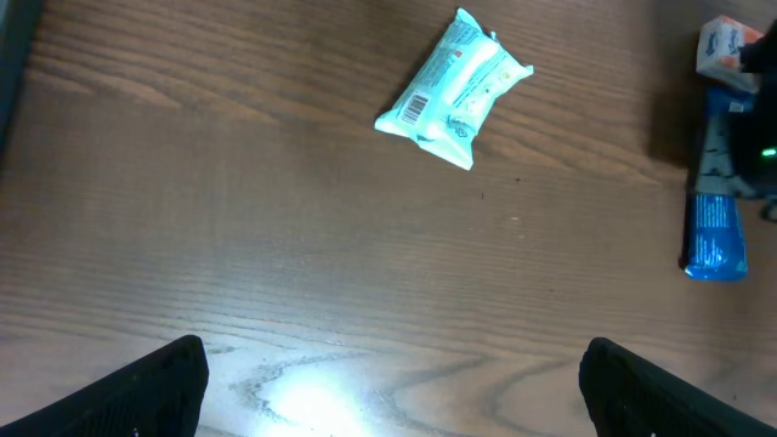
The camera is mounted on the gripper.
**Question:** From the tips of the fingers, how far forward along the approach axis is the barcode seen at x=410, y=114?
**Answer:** 244mm

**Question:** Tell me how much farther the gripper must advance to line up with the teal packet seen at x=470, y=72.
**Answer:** 268mm

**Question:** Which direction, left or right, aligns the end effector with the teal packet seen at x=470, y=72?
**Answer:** right

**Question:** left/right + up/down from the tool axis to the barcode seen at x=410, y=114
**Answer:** right by 15mm, then up by 10mm

